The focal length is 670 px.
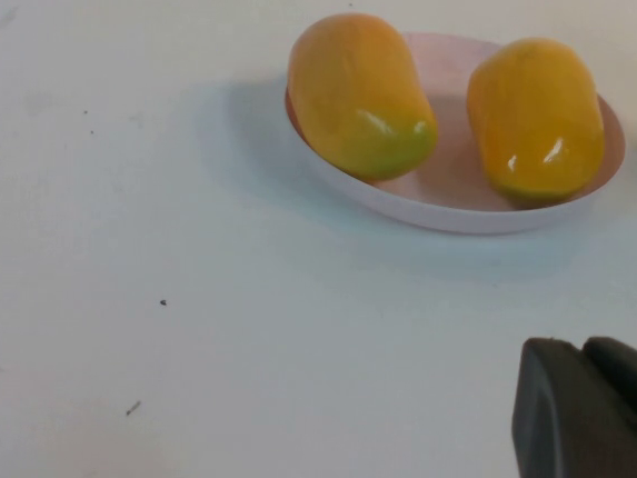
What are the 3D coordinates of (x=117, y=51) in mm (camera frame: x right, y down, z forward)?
(-129, -120, 439)

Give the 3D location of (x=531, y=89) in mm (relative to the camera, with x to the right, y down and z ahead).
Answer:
(102, -71, 326)

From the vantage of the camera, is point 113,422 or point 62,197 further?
point 62,197

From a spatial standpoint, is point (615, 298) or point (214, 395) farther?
point (615, 298)

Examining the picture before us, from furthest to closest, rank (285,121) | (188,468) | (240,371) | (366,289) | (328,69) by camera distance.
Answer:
(285,121) > (328,69) > (366,289) > (240,371) > (188,468)

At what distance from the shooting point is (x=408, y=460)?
235mm

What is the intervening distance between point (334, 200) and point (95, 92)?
0.538 feet

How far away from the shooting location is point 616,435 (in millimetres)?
82

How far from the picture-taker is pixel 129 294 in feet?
0.927

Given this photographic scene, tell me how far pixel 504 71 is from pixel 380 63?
6.5cm

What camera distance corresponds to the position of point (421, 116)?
30.9cm

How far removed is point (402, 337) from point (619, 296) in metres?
0.106

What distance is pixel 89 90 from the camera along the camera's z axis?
1.316 ft

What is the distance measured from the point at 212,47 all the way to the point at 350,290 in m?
0.236

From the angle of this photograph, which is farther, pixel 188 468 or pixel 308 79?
pixel 308 79

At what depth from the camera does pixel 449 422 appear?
24.8 centimetres

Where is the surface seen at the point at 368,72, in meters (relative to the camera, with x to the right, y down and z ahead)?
(0.024, -0.079, 0.321)

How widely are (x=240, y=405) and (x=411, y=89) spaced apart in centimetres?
16.8

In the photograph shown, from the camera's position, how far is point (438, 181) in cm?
35.7

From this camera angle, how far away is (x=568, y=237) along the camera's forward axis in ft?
1.097

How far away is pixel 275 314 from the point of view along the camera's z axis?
0.281 meters

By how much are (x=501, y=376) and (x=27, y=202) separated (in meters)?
0.228

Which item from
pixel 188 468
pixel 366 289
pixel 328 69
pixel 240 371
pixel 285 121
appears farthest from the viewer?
pixel 285 121
